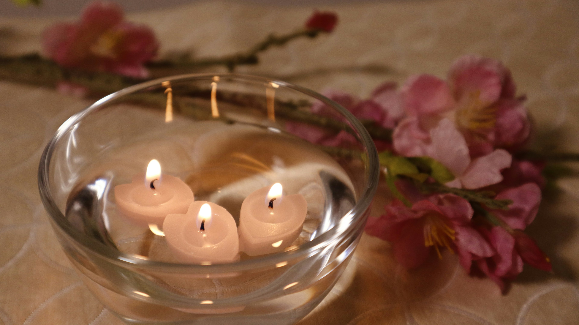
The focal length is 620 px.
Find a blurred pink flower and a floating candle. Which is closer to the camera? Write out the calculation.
Blurred pink flower: at (464, 107), depth ≈ 36.1 cm
Floating candle: at (152, 197), depth ≈ 32.7 cm
Comparison: 32.7 < 36.1
Closer: floating candle
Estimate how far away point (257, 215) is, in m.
0.318
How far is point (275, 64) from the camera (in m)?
0.518
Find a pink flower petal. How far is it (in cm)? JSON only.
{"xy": [450, 147], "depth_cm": 32.4}
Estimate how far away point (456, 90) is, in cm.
36.5
